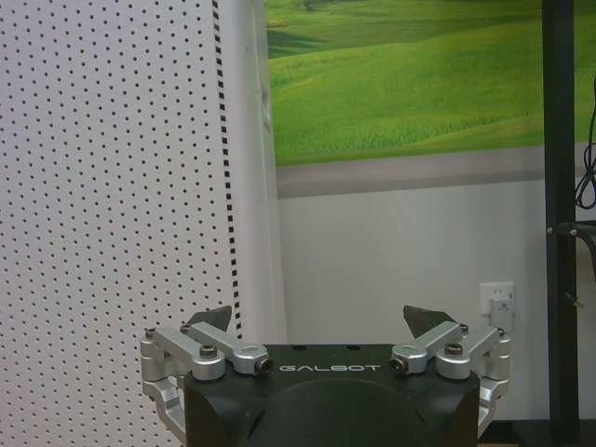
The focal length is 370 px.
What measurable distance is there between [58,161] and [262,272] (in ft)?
0.93

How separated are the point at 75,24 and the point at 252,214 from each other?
301 mm

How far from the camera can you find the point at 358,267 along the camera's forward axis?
0.96 m

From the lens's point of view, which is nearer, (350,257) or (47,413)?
(47,413)

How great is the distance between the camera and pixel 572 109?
30.08 inches

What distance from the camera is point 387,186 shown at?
938 millimetres

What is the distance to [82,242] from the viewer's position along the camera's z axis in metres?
0.45

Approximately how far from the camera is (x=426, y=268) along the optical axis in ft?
3.13

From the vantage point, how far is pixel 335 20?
900 millimetres

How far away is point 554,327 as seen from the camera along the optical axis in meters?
0.82

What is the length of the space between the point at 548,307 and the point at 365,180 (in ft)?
1.69

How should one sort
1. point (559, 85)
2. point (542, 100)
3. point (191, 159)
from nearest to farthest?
point (191, 159)
point (559, 85)
point (542, 100)

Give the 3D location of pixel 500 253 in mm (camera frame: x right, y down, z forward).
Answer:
(518, 66, 938)

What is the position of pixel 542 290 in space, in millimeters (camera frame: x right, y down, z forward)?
(629, 160, 940)

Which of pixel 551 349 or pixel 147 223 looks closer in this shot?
pixel 147 223

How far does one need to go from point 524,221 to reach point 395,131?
401mm

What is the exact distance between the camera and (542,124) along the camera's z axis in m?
0.90

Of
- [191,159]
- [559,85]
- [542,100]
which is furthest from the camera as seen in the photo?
[542,100]

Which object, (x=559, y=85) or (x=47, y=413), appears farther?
(x=559, y=85)

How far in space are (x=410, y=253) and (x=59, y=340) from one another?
77.3 cm

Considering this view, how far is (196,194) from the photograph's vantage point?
1.426 feet

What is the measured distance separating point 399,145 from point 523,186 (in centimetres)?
32.9

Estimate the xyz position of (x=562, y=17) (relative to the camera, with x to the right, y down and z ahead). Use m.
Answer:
(0.546, -0.437, 0.753)
